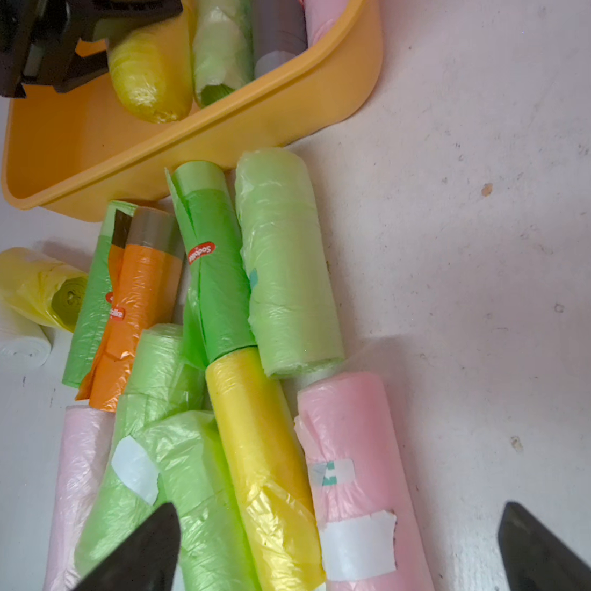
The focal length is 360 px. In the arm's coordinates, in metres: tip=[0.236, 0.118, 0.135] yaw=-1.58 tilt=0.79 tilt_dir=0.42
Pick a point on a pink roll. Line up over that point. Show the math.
Pink roll: pixel (359, 470)
Going straight down, the gripper lands at: (426, 464)
Offset right in the picture ≈ -0.025 m
Offset up in the picture ≈ 0.001 m
Picture right, in the arm's axes = (cos(yaw), sin(yaw)) = (cos(-1.58), sin(-1.58)) = (-0.009, -1.000)
Picture up, in the arm's axes = (-sin(yaw), cos(yaw)) = (1.000, -0.009)
Move = offset right * picture right + offset up * picture up = -0.025 * (-0.009, -1.000) + 0.001 * (1.000, -0.009) = (0.001, 0.025) m
Target = tip + move = (0.236, 0.118) + (0.001, 0.025) = (0.237, 0.143) m
Length of the move = sqrt(0.001^2 + 0.025^2) = 0.025 m
Lined up already (within 0.02 m)? 0.025 >= 0.02, so no
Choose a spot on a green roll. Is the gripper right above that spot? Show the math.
Green roll: pixel (219, 51)
Going straight down, the gripper lands at: (426, 464)
Offset right in the picture ≈ -0.119 m
Offset up in the picture ≈ 0.260 m
Picture right, in the arm's axes = (cos(yaw), sin(yaw)) = (cos(-1.58), sin(-1.58)) = (-0.009, -1.000)
Picture up, in the arm's axes = (-sin(yaw), cos(yaw)) = (1.000, -0.009)
Move = offset right * picture right + offset up * picture up = -0.119 * (-0.009, -1.000) + 0.260 * (1.000, -0.009) = (0.261, 0.117) m
Target = tip + move = (0.236, 0.118) + (0.261, 0.117) = (0.497, 0.235) m
Length of the move = sqrt(0.261^2 + 0.117^2) = 0.286 m
Lined up (within 0.02 m)? 0.286 >= 0.02, so no
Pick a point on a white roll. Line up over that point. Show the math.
White roll: pixel (1, 325)
Going straight down, the gripper lands at: (426, 464)
Offset right in the picture ≈ -0.393 m
Offset up in the picture ≈ 0.102 m
Picture right, in the arm's axes = (cos(yaw), sin(yaw)) = (cos(-1.58), sin(-1.58)) = (-0.009, -1.000)
Picture up, in the arm's axes = (-sin(yaw), cos(yaw)) = (1.000, -0.009)
Move = offset right * picture right + offset up * picture up = -0.393 * (-0.009, -1.000) + 0.102 * (1.000, -0.009) = (0.106, 0.392) m
Target = tip + move = (0.236, 0.118) + (0.106, 0.392) = (0.342, 0.510) m
Length of the move = sqrt(0.106^2 + 0.392^2) = 0.406 m
Lined up already (within 0.02 m)? 0.406 >= 0.02, so no
